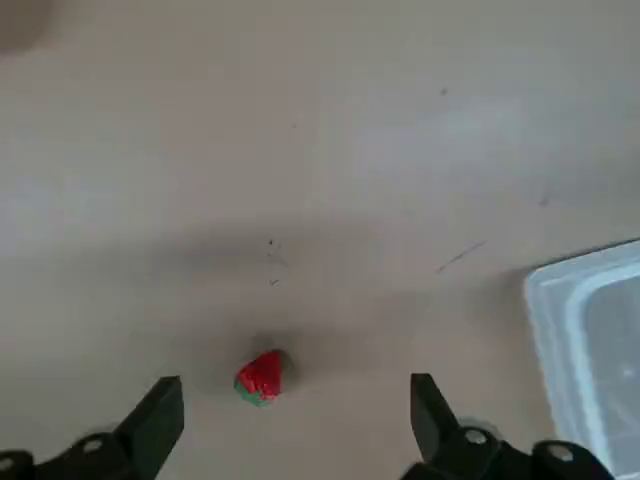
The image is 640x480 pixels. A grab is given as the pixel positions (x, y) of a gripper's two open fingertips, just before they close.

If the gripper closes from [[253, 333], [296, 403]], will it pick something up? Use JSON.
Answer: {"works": true}

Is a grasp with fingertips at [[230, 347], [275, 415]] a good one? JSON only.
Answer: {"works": true}

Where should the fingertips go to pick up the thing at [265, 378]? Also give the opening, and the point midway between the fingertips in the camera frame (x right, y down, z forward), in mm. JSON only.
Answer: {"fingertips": [[240, 349], [279, 404]], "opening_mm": 49, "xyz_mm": [-44, 98, 278]}

